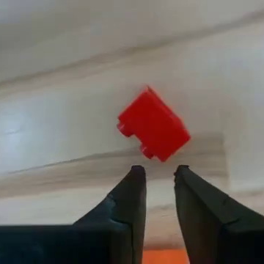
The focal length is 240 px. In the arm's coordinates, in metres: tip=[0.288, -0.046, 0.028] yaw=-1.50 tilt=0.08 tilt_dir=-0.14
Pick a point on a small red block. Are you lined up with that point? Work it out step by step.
Small red block: at (154, 133)
Spot straight below the gripper: (158, 162)
Offset right in the image: about -0.002 m
Offset up in the image: about 0.016 m
Image right, in the arm's axes = (cos(yaw), sin(yaw)) = (cos(-1.50), sin(-1.50)) = (0.071, -0.997)
Image up, in the arm's axes = (-sin(yaw), cos(yaw)) = (0.997, 0.071)
Move = offset right * image right + offset up * image up = -0.002 * (0.071, -0.997) + 0.016 * (0.997, 0.071) = (0.016, 0.003) m
Goal = tip + move = (0.288, -0.046) + (0.016, 0.003) = (0.304, -0.043) m
Length of the move = sqrt(0.016^2 + 0.003^2) = 0.016 m
Lined up (within 0.02 m)? 0.016 < 0.02, so yes
